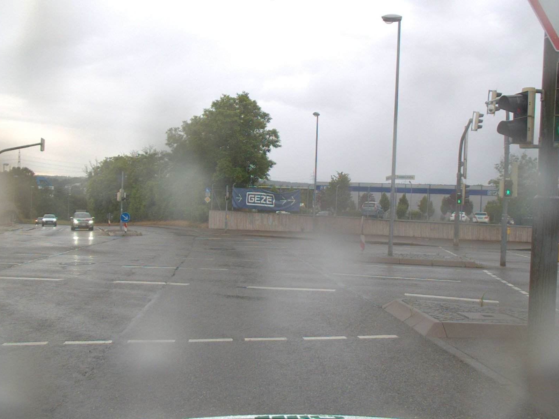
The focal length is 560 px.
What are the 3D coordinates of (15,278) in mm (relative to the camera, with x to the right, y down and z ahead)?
(-6000, 1490, 12751)

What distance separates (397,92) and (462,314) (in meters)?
13.0

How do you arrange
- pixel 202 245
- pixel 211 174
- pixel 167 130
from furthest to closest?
pixel 167 130 > pixel 211 174 > pixel 202 245

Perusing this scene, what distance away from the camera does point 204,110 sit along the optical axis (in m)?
52.8

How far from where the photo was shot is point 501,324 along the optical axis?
737 centimetres

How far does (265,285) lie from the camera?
469 inches

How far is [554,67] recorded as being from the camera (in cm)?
620

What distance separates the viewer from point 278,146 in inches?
1988

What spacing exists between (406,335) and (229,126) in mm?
41227

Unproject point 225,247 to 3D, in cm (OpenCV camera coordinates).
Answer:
(-237, 157, 2462)

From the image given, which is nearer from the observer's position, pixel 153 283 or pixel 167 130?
pixel 153 283

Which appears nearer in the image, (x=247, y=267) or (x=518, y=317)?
(x=518, y=317)

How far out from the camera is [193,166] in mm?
52296

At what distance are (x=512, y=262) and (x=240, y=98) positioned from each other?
32.2m

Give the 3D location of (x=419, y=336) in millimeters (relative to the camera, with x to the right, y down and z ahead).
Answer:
(1721, 1489, 6993)

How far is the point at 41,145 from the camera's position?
40.9 metres

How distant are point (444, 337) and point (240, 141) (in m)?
41.2

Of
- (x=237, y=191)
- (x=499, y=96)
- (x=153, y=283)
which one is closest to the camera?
(x=499, y=96)

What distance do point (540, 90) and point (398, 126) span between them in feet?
44.7

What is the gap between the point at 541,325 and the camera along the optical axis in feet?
20.4

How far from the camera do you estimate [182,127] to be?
59279 mm

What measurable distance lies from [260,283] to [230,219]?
33.3m

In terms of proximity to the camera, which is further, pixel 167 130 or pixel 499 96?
pixel 167 130
